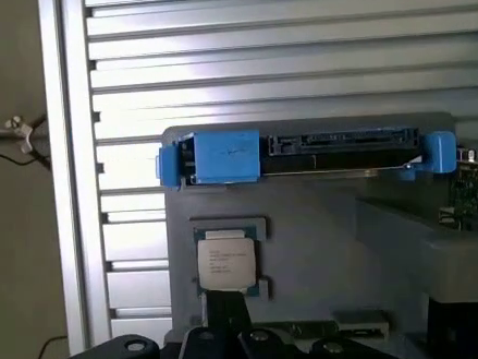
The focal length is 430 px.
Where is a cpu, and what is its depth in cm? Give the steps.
Position in the image: (225, 261)
Endpoints: (197, 265), (255, 265)
Size in pixels = 255 - 197 = 58 px
Real size: about 4.2 cm
Depth = focal length * real size / size in pixels = 430 * 4.2 / 58 = 31.1 cm
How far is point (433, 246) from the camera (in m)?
0.191
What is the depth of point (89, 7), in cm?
33.0
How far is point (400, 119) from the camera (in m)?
0.317
